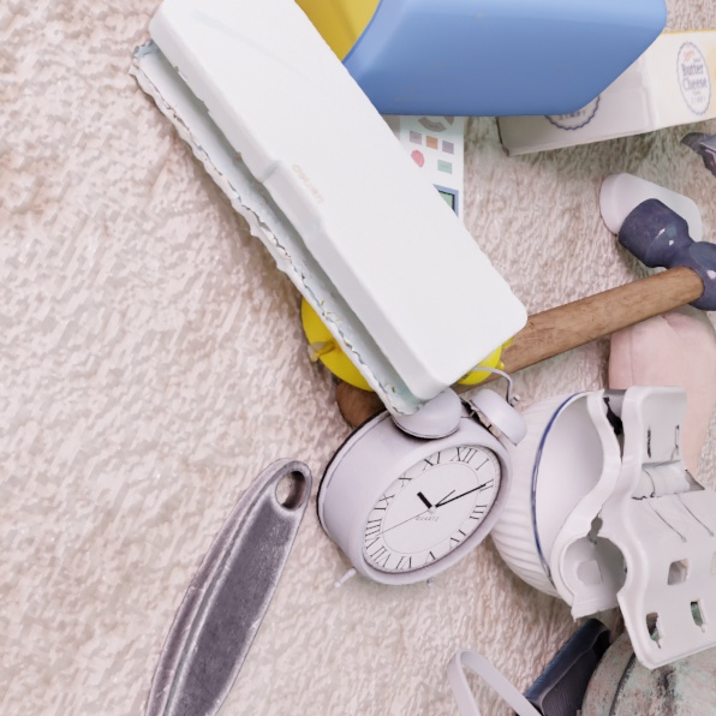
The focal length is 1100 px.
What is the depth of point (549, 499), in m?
0.605
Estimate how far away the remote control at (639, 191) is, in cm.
80.9
